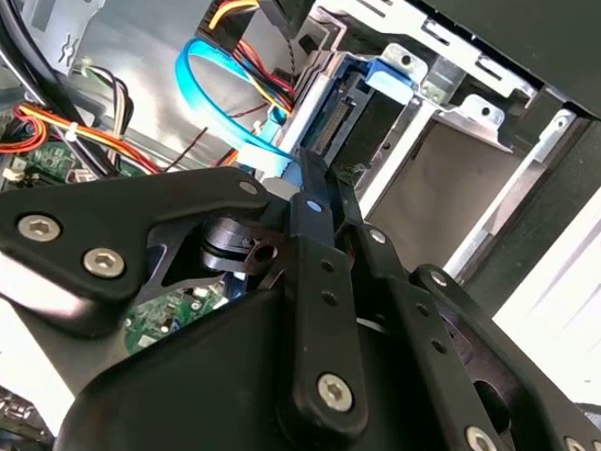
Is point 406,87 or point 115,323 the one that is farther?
point 406,87

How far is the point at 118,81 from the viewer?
0.838 feet

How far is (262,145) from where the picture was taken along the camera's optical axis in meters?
0.151

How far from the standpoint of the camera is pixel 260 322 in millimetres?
81

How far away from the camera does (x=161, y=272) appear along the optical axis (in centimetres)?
10.1

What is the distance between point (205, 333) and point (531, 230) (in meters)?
0.136

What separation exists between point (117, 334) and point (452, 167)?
21.4 cm

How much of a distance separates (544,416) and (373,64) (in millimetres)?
119

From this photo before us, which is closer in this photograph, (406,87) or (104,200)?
(104,200)

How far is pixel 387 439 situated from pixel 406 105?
0.409 ft

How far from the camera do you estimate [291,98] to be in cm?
21.1

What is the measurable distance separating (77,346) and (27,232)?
0.020 m

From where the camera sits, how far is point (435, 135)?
0.284m

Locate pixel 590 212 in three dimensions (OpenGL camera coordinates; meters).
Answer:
(0.238, 0.011, -0.362)

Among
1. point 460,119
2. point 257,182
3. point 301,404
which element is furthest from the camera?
point 460,119

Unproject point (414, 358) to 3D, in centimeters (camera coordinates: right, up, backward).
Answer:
(2.0, -2.4, -8.0)

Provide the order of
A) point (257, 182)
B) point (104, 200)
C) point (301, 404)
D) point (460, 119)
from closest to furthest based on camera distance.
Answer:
1. point (301, 404)
2. point (104, 200)
3. point (257, 182)
4. point (460, 119)

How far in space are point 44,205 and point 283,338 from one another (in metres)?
0.048

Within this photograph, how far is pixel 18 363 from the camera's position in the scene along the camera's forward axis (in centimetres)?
6.9

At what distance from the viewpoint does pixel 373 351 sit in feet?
0.284

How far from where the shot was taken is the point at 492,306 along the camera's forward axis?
17.5cm

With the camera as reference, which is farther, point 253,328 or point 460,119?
point 460,119

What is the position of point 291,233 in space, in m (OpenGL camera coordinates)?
(-0.002, -0.002, -0.106)
